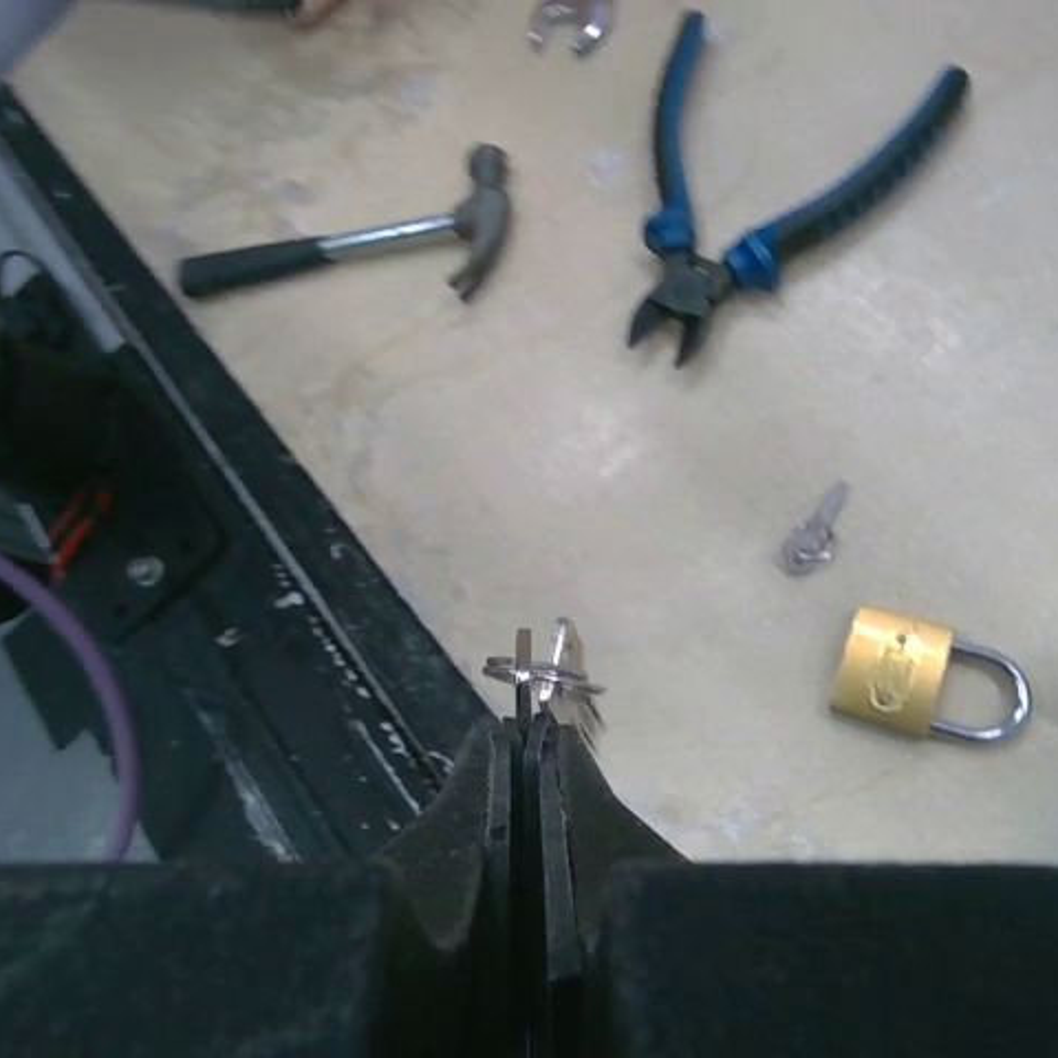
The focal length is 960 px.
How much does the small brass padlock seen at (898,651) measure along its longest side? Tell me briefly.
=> 5.9 centimeters, roughly.
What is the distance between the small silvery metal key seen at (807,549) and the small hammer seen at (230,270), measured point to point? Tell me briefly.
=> It comes to 28.8 centimeters.
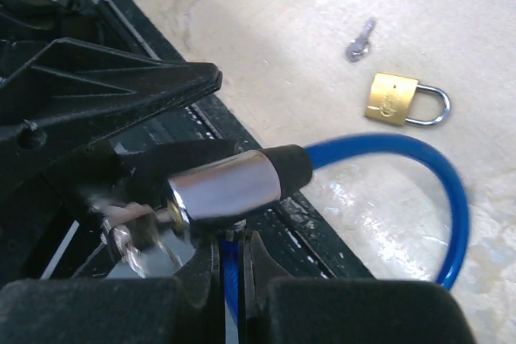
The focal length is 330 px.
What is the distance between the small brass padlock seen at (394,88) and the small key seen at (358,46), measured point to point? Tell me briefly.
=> It comes to 4.7 centimeters.
